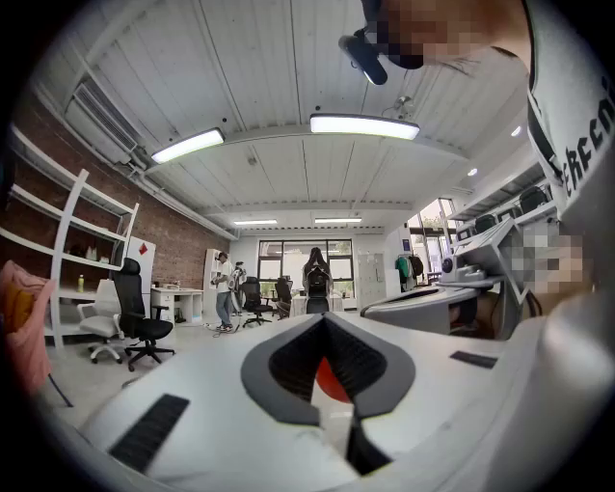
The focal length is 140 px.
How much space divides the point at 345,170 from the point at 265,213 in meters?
2.29

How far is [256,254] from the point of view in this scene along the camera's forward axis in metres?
4.38

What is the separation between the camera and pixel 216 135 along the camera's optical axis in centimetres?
110.0

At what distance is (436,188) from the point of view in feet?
7.31

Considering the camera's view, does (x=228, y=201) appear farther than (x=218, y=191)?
Yes

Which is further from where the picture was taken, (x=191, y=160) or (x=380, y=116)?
(x=191, y=160)

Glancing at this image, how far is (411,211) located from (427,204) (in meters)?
0.47

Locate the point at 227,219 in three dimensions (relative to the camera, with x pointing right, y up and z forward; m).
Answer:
(-2.290, 0.744, 3.815)

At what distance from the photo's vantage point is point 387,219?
3.87m

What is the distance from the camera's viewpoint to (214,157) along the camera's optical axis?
1.76 meters

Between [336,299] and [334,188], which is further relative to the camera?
[334,188]

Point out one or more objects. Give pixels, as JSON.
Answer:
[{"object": "red apple", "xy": [331, 382]}]

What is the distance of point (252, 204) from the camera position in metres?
3.17

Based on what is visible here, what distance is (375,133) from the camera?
109.6 centimetres

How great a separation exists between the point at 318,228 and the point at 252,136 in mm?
3459

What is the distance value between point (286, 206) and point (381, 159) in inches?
81.14

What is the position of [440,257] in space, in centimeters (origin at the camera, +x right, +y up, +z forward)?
(509.2, -45.7, 434.6)

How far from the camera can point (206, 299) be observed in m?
3.18
